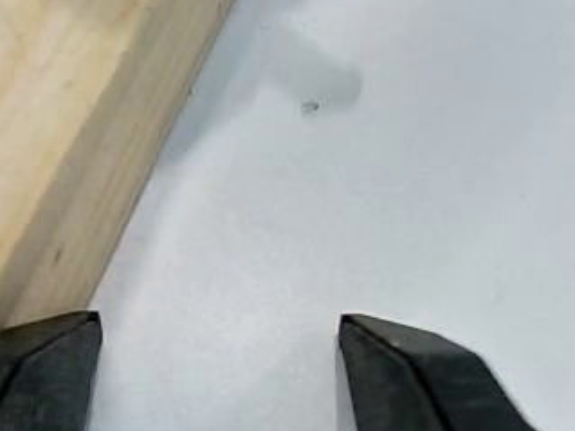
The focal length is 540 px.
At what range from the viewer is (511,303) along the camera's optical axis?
0.116 m

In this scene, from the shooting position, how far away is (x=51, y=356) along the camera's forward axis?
7.0 centimetres

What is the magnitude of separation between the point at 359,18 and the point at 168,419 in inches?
4.62

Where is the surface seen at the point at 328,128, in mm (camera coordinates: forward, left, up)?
(137, -9, 20)

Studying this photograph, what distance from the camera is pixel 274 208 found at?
0.123m

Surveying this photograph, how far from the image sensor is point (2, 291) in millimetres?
76

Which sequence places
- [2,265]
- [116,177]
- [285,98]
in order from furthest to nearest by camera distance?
[285,98] > [116,177] > [2,265]

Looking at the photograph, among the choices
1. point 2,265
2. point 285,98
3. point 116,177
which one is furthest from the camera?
point 285,98

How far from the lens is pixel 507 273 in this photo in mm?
120

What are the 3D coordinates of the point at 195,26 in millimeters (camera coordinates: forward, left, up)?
(125, 21, 41)

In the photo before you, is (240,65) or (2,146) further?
(240,65)

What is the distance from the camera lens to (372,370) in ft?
0.267

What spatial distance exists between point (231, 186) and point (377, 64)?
2.11 inches

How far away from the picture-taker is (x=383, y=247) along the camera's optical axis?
12.0cm

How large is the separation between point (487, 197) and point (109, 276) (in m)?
0.085

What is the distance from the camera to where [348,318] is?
3.75 inches

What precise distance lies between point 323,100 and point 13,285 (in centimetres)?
9.0

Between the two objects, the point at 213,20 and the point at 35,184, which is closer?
the point at 35,184

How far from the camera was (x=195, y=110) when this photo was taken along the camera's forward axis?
0.449 feet

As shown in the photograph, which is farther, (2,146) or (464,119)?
(464,119)

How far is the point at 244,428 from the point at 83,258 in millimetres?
43

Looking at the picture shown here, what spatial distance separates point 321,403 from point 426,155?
0.213 feet

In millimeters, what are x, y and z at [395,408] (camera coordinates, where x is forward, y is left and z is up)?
(76, -15, -27)
